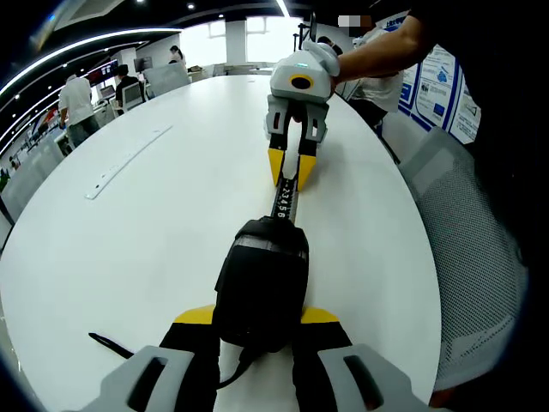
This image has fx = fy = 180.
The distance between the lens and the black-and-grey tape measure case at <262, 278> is 79 mm.
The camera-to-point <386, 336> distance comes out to 120 mm.
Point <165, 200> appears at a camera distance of 225 mm.
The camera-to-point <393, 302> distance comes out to 142 mm.
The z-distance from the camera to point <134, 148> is 337 mm.
